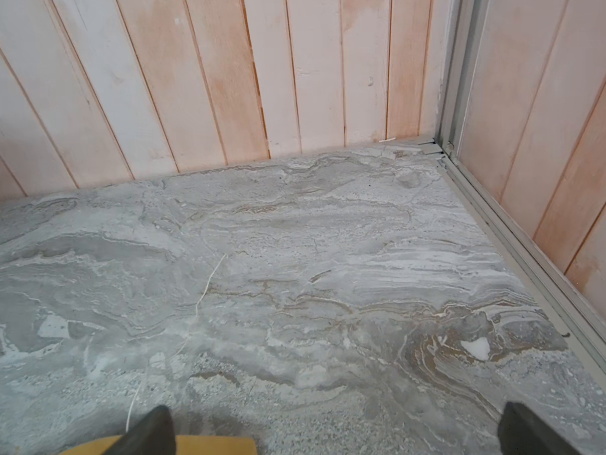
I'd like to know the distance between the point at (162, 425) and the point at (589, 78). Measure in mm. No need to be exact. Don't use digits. Four hundred thirteen millimetres.
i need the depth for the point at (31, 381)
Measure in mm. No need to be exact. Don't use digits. Two hundred ninety-eight millimetres.
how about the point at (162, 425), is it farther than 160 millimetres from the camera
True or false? False.
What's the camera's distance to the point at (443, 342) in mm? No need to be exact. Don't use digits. Two hundred sixty-four millimetres.
